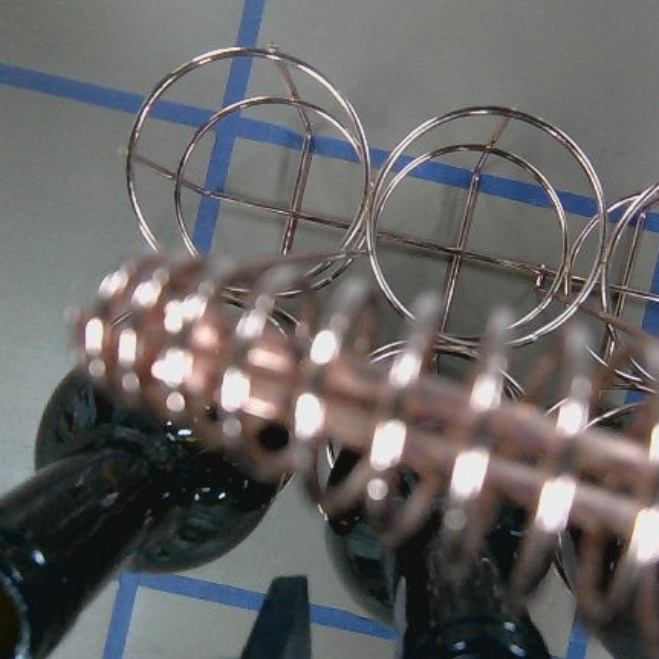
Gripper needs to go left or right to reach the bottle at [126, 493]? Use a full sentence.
To reach the bottle at [126, 493], the hand has to go left.

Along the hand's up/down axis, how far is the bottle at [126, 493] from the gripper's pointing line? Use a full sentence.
In the wrist camera image, the vertical offset of the bottle at [126, 493] from the gripper's pointing line is 0.028 m up.

